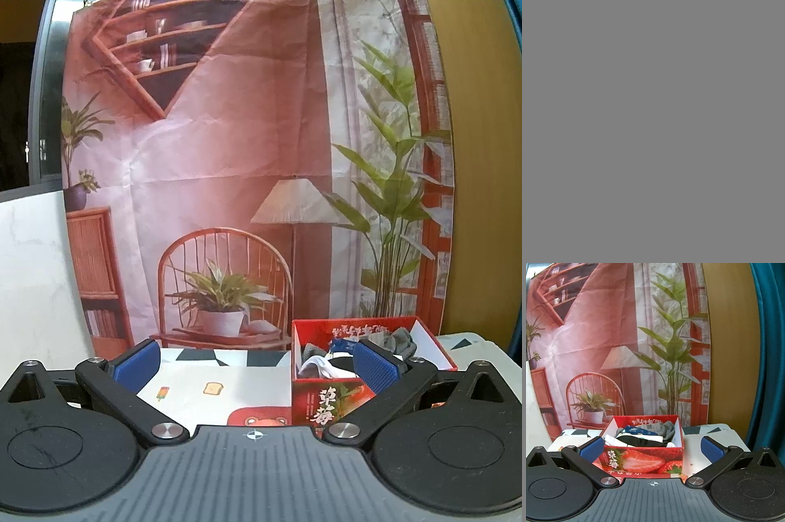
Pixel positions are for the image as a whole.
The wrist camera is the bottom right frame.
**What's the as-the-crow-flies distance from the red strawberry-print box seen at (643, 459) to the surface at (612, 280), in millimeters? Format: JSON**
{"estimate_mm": 907}

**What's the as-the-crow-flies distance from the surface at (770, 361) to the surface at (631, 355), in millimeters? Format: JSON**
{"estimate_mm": 667}

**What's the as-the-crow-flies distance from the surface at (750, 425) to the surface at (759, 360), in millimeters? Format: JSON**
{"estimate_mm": 364}

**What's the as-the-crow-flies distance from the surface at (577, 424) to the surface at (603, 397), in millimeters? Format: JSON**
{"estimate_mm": 316}

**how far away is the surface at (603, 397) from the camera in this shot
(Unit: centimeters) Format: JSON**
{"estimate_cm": 86.3}

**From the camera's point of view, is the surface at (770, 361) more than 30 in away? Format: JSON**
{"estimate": false}

